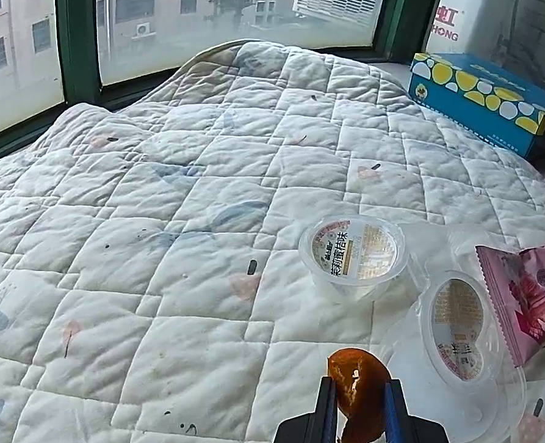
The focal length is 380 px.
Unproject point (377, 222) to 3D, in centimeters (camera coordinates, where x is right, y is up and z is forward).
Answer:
(7.1, 0.0, 24.8)

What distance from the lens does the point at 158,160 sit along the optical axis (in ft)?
1.216

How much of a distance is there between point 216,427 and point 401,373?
0.111 metres

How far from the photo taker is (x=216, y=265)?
264mm

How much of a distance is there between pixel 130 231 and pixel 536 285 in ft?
1.029

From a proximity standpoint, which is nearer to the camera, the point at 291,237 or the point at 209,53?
the point at 291,237

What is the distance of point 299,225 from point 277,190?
0.051 meters

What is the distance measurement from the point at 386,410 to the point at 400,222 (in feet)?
0.740

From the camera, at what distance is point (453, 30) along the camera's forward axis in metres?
0.844

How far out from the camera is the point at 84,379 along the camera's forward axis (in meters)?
0.194

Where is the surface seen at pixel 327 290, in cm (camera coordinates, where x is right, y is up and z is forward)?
(3.6, -4.6, 24.6)

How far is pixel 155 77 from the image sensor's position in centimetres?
54.7

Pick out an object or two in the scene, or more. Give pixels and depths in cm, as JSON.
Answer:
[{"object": "white quilted cover", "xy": [113, 278], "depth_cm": 25.5}]

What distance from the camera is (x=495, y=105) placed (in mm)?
418

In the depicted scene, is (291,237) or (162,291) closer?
(162,291)

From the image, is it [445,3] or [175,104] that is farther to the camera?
[445,3]

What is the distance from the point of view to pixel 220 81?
0.509 meters

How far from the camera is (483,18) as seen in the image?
0.773 metres
